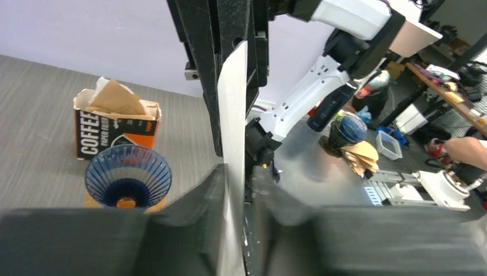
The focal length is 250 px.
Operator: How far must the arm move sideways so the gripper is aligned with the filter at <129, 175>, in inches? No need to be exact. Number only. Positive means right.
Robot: -6
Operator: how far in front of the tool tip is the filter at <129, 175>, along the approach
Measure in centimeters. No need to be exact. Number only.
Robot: 10
